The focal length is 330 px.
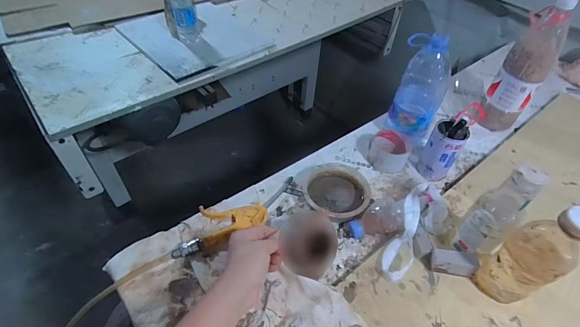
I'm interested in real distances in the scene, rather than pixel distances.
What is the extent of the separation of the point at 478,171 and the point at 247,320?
0.559 m

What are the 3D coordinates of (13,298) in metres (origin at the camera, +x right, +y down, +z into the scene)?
(-1.140, 0.558, 1.378)

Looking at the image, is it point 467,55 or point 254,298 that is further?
point 467,55

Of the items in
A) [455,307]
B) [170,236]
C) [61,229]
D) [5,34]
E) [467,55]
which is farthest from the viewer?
[61,229]

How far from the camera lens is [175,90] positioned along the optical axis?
843mm

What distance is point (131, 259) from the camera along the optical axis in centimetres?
55.0

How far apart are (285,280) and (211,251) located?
0.447 ft

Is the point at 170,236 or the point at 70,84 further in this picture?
the point at 70,84

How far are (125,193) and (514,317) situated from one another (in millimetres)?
1456

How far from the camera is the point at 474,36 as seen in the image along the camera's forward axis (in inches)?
51.87

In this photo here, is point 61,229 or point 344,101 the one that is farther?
point 344,101

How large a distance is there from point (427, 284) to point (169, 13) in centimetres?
93.4

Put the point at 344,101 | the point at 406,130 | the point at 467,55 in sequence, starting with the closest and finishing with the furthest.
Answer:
the point at 406,130
the point at 467,55
the point at 344,101

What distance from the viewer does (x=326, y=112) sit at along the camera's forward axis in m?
2.066

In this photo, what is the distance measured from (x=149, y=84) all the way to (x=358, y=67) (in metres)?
1.300

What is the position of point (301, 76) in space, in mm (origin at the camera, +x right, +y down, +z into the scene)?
(60, -470, 1791)

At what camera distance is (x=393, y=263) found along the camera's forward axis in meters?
0.563

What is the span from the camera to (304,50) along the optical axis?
1.650m

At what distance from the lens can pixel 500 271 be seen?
19.30 inches

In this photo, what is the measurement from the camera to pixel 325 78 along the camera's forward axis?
1966 millimetres

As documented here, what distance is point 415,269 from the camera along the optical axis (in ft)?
1.802

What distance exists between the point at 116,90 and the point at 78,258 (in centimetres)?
107.8

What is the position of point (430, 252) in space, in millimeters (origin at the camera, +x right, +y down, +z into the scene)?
(231, 147, 547)
